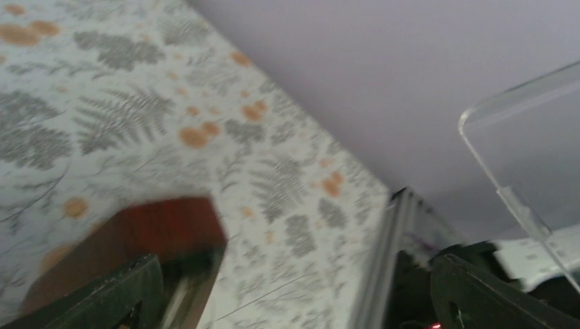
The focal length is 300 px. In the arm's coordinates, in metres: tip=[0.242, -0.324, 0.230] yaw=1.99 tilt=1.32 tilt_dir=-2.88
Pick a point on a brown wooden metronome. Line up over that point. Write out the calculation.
Brown wooden metronome: at (162, 238)
Going straight down, the gripper lands: below the image
Gap right in the image ≈ -0.040 m
Gap up in the image ≈ 0.016 m
Image right, in the arm's axes = (cos(yaw), sin(yaw)) = (cos(1.99), sin(1.99)) = (-0.407, 0.913)
Image up, in the arm's axes = (-sin(yaw), cos(yaw)) = (-0.913, -0.407)
Move = gap right × image right + gap up × image up = -0.040 × (-0.407, 0.913) + 0.016 × (-0.913, -0.407) = (0.002, -0.043) m
Target = tip + move = (0.242, -0.324) + (0.002, -0.043) = (0.244, -0.367) m
Length of the move = √(0.002² + (-0.043)²) = 0.043 m
Lined up before the move (within 0.02 m)? 0.043 ≥ 0.02, so no
